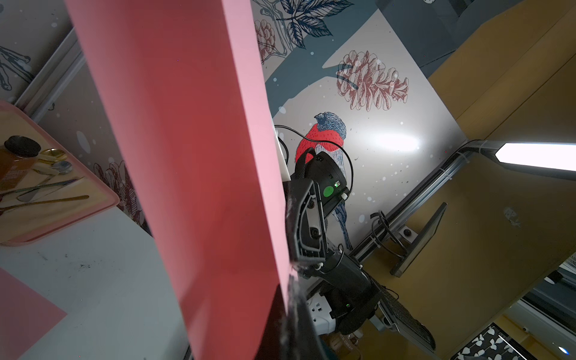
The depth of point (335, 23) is 594 millimeters.
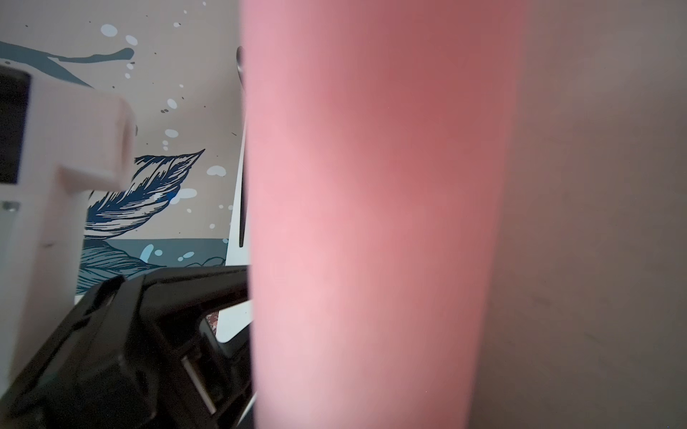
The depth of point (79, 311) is 95 millimeters.
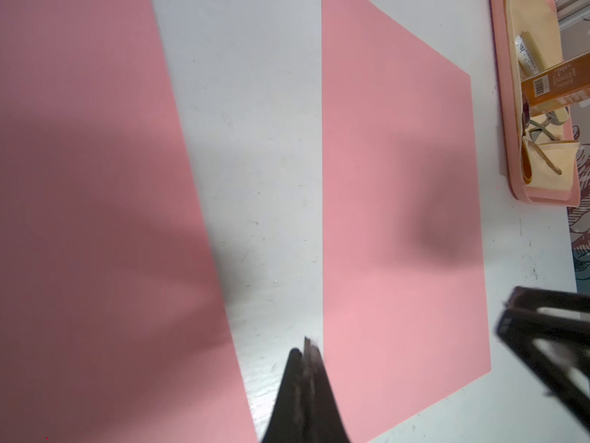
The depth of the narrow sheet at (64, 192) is 94 millimeters.
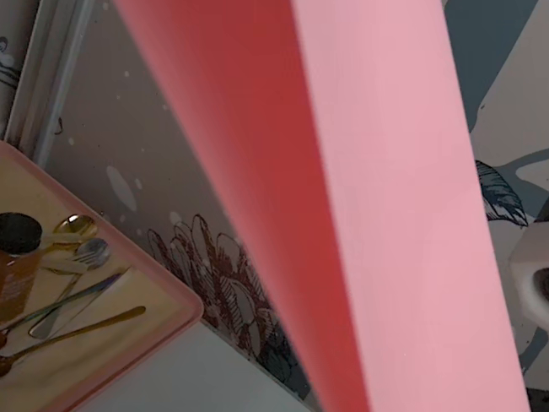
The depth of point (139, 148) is 832 millimeters.
